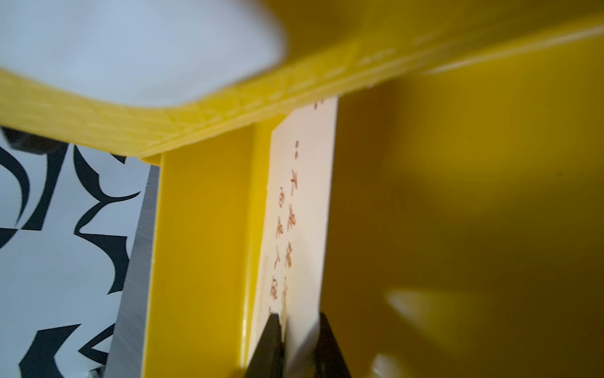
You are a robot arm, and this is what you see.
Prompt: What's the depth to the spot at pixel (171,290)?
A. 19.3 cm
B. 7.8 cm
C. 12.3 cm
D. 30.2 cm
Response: C

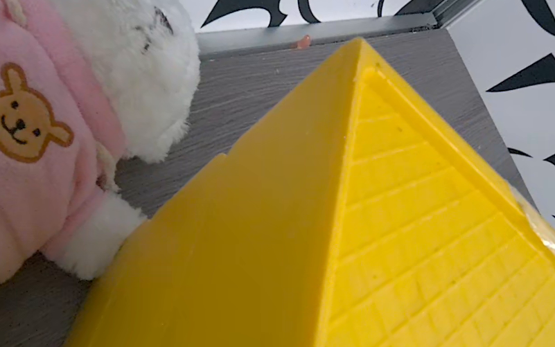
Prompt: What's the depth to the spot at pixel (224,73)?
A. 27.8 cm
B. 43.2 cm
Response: B

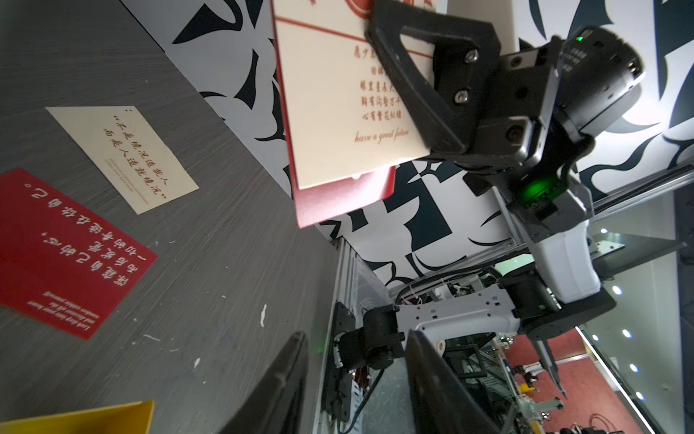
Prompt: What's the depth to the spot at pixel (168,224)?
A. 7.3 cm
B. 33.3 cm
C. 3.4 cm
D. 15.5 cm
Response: B

